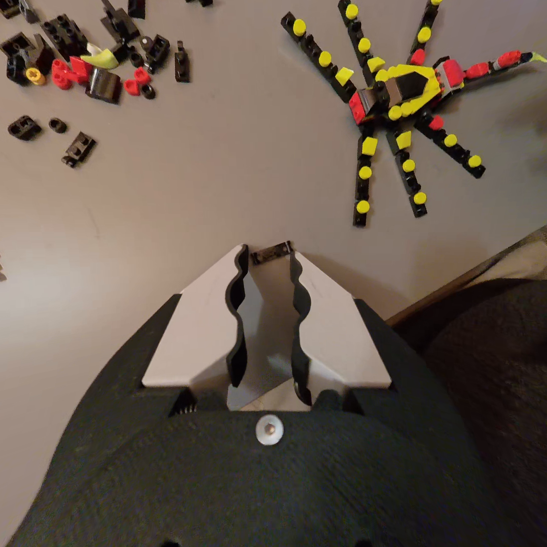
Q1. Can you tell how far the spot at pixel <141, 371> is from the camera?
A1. 66 millimetres

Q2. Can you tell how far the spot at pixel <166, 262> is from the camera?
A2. 147 millimetres

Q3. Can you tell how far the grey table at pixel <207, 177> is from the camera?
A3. 152 millimetres

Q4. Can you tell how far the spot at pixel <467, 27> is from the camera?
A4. 177 millimetres

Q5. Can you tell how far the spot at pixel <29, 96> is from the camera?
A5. 138 millimetres

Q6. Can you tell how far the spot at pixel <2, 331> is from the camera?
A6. 135 millimetres

